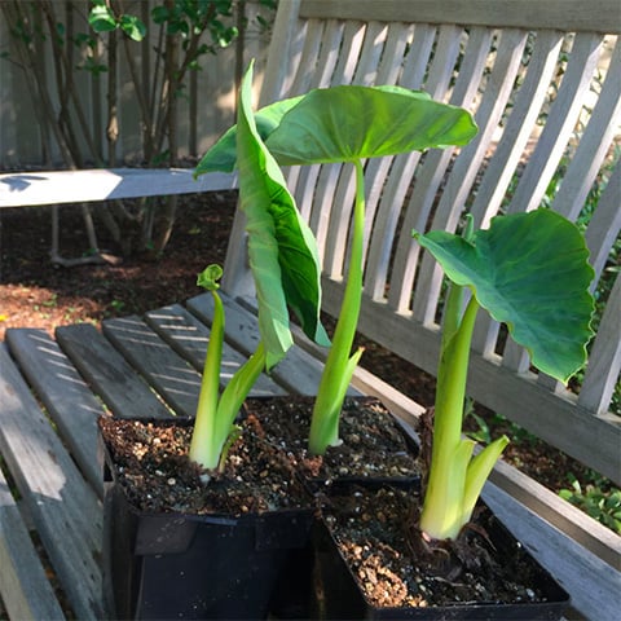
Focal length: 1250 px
Operator: In this picture, how far from the camera is the thick stalk located at [342, 339]?
Robot: The depth is 79.5 centimetres.
Operator: What width must the gripper clear to close on the thick stalk located at [342, 339]?
Robot: 1.9 centimetres or so.
Operator: I need the length of the thick stalk located at [342, 339].
Robot: About 19.0 centimetres, I think.
